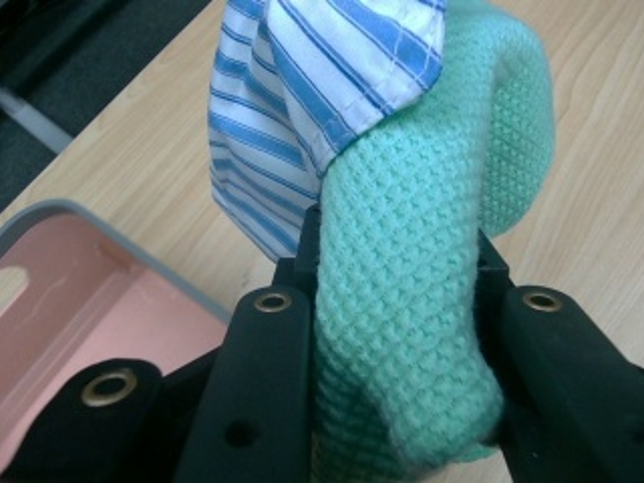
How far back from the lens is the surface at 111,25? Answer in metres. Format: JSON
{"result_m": 1.549}

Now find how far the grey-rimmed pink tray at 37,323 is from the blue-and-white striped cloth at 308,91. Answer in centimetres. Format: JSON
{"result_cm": 31.9}

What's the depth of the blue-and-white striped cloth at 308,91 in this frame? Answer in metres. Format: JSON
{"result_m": 0.085}

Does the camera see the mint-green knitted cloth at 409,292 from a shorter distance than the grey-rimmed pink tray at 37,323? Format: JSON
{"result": true}

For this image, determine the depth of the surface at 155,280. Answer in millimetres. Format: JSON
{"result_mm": 340}

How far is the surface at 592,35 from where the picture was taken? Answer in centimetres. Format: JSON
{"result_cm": 33.8}

